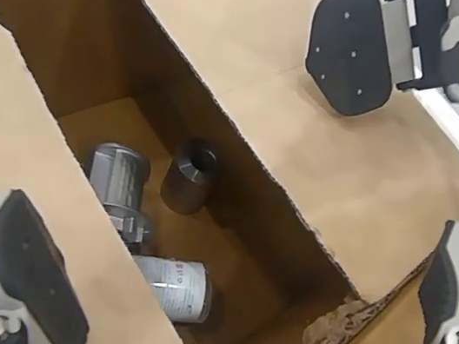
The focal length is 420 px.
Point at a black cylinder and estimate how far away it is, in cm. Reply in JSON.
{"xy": [189, 176], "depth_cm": 28.6}
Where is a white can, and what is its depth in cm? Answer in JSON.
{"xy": [177, 288], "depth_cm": 25.2}
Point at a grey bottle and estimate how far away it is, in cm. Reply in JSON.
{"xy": [118, 179], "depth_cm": 27.2}
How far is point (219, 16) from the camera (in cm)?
21.1
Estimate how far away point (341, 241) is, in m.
0.177
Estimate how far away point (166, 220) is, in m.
0.319
